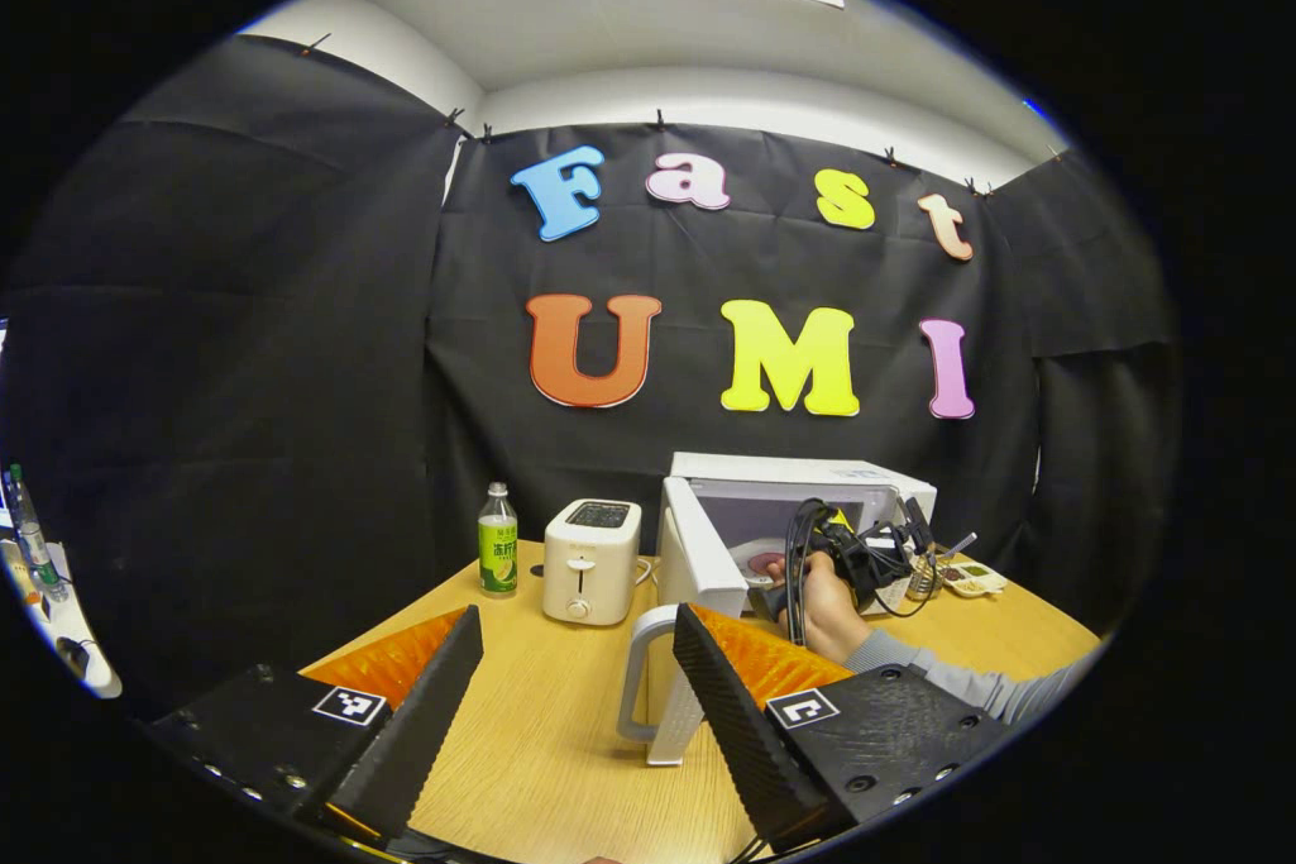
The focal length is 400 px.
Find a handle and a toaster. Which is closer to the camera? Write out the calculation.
Handle: pixel (644, 638), depth: about 21.8 cm
Toaster: pixel (593, 533), depth: about 51.4 cm
Compare the depths: 21.8 < 51.4
Closer to the camera: handle
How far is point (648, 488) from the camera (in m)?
0.903
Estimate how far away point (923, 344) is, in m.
0.755
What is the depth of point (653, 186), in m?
0.885
